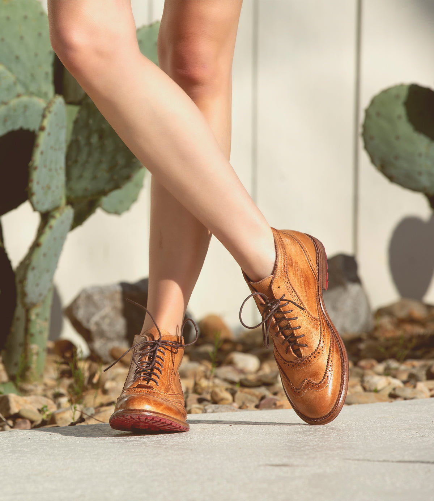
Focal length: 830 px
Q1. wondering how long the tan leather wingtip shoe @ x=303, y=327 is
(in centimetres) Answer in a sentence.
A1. The object referred to as the tan leather wingtip shoe @ x=303, y=327 is roughly 26.0 cm long.

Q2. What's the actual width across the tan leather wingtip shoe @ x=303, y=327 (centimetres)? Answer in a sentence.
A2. The true width of the tan leather wingtip shoe @ x=303, y=327 is 11.6 cm.

